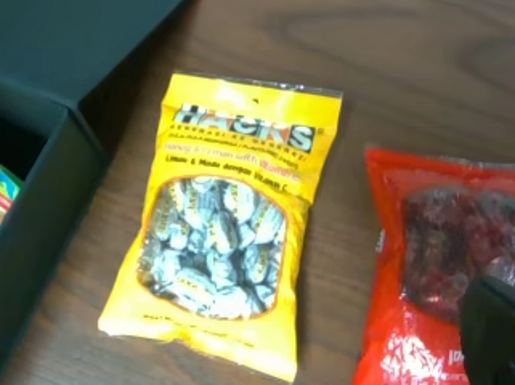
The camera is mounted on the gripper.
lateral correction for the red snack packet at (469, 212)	right
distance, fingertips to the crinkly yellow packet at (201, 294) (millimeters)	199
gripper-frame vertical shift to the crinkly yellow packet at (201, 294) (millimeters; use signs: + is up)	-130
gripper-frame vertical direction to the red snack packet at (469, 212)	down
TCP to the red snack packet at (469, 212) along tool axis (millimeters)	166
